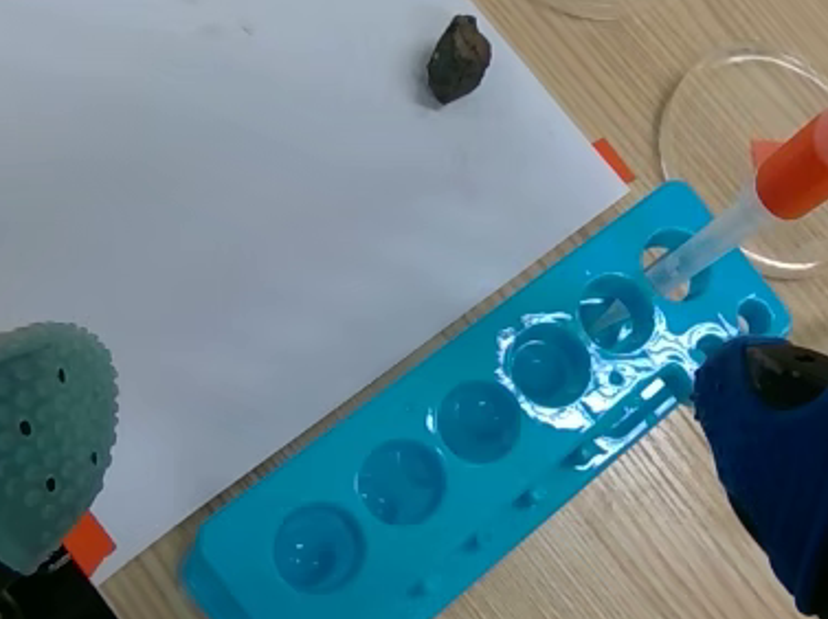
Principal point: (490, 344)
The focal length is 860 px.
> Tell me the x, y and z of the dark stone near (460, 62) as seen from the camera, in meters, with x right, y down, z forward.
(-0.010, -0.093, 0.284)
